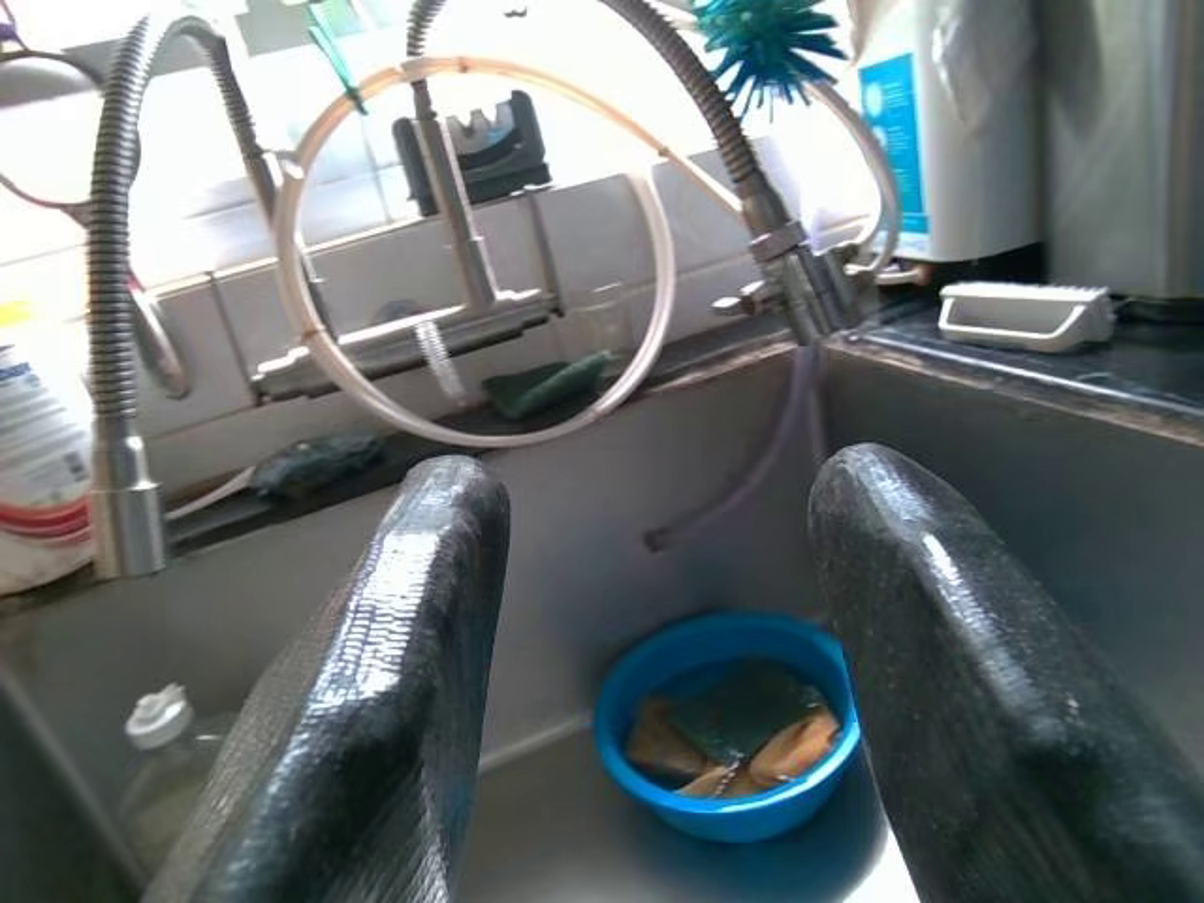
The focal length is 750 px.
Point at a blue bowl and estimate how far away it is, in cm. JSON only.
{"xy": [704, 640], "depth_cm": 50.9}
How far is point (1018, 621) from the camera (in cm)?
6.2
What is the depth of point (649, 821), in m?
0.44
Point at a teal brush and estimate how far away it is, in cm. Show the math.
Pixel: (766, 38)
Endpoints: (723, 56), (831, 30)
Span in pixels = sqrt((831 - 723)^2 + (56 - 30)^2) = 111 px
Physical span: about 4.8 cm
Depth = focal length * physical span / span in pixels = 750 * 4.8 / 111 = 32.4 cm
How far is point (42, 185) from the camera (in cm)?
41.4
